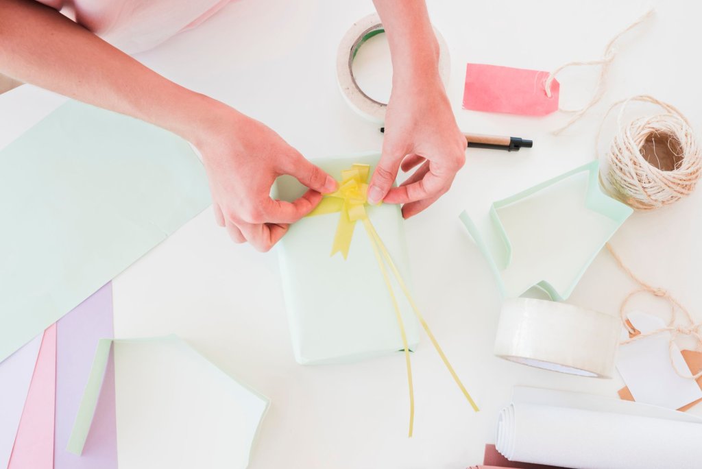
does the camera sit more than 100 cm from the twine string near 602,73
no

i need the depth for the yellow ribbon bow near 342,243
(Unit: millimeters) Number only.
587

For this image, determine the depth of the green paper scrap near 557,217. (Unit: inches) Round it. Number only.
26

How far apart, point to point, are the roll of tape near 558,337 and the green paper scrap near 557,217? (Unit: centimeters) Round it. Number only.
14

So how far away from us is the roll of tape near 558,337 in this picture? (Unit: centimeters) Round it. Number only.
57

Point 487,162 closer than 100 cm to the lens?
yes

